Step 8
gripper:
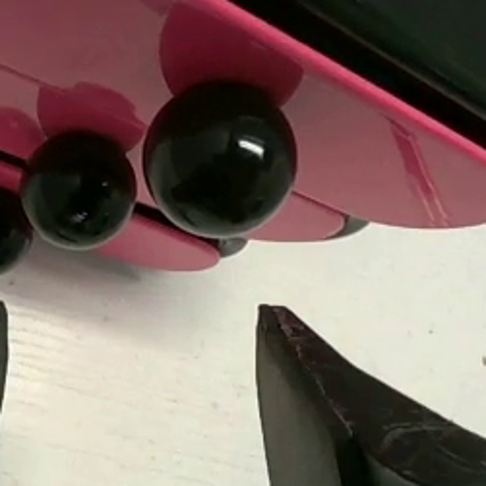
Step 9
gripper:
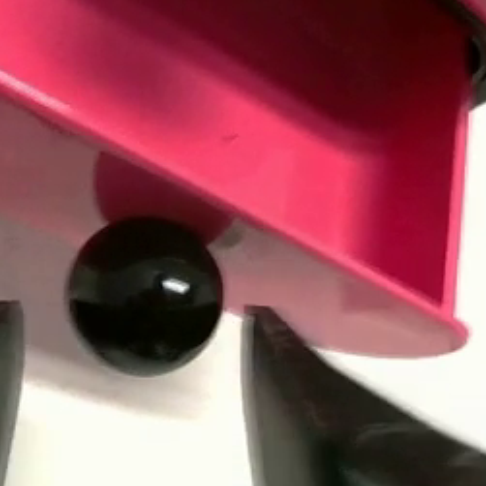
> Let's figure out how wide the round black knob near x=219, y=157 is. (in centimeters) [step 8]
around 3cm
